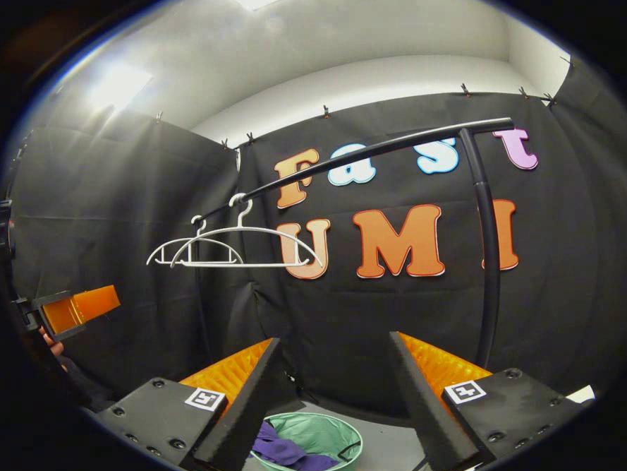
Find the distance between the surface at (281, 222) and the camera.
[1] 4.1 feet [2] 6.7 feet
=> [1] 4.1 feet
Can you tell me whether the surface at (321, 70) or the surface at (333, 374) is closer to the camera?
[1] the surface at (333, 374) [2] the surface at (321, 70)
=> [1] the surface at (333, 374)
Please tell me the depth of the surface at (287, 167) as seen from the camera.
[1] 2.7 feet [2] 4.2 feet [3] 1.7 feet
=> [2] 4.2 feet
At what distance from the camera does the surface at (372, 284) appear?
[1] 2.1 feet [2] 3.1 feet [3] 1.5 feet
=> [2] 3.1 feet
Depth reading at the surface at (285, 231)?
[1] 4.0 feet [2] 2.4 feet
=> [1] 4.0 feet
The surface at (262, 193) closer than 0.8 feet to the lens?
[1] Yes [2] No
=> [2] No
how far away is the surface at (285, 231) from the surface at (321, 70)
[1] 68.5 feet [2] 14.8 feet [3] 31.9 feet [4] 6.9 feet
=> [4] 6.9 feet
